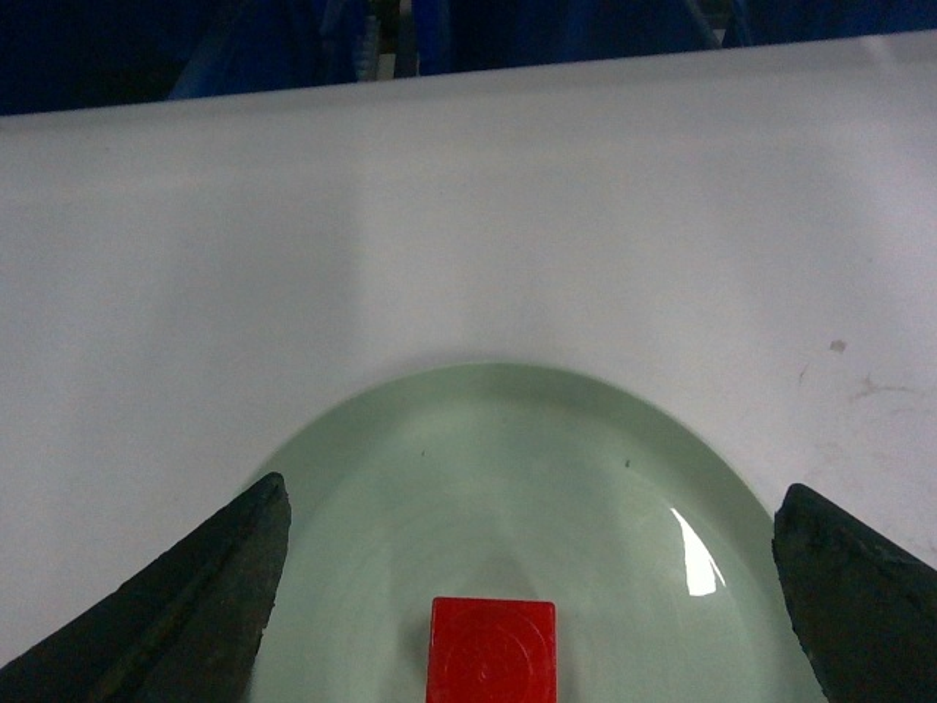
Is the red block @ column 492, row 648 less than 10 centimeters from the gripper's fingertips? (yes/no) yes
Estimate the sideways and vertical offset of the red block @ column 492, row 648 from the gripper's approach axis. It's 0.2 inches left and 2.7 inches down in the gripper's frame.
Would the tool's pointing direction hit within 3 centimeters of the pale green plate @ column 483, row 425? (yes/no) no
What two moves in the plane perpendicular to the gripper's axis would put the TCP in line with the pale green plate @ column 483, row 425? Shift 0.3 inches left and 2.0 inches down.
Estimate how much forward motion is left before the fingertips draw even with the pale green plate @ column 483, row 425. Still 3.6 inches.
